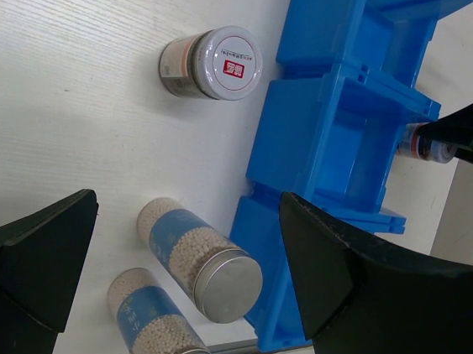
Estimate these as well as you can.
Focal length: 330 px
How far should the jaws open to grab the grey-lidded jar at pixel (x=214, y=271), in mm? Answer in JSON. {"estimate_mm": 54}
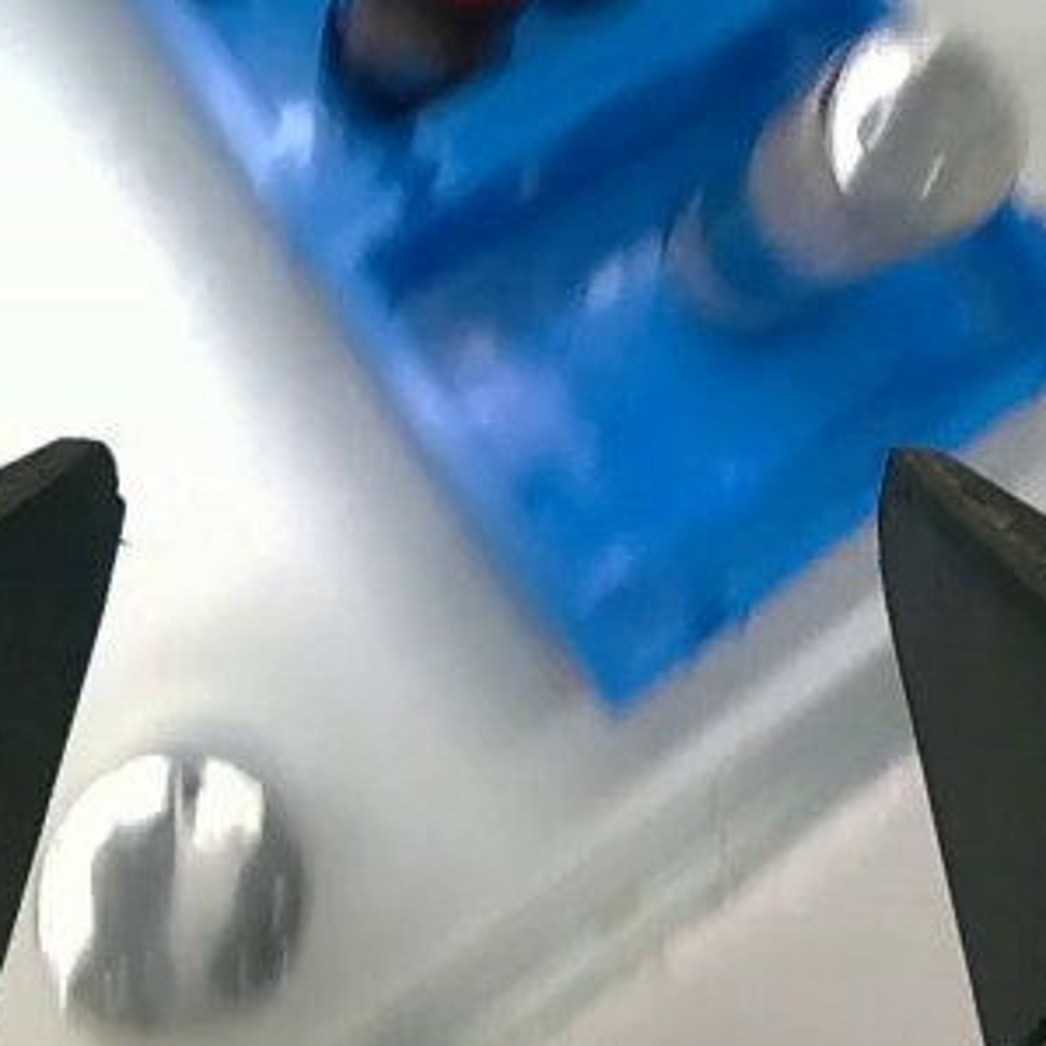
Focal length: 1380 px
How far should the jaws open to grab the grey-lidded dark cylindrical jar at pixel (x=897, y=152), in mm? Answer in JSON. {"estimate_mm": 53}
